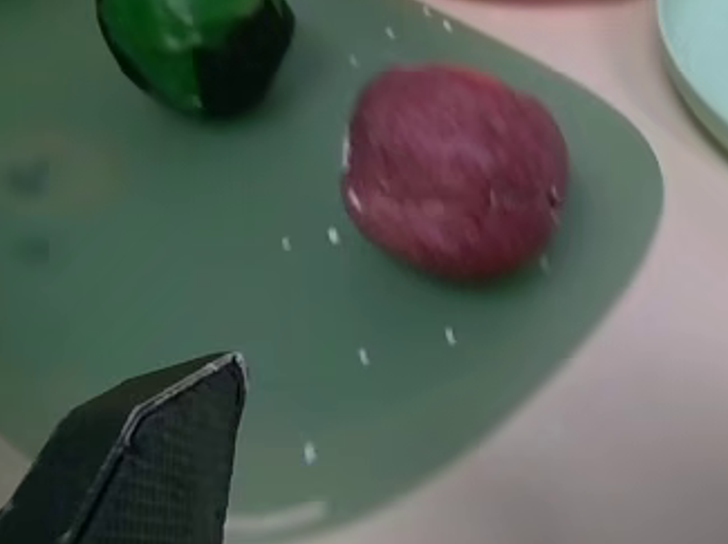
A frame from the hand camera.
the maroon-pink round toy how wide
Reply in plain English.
The maroon-pink round toy has a width of 5.9 centimetres.
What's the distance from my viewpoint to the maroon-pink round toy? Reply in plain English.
The maroon-pink round toy has a depth from the camera of 22.1 centimetres.
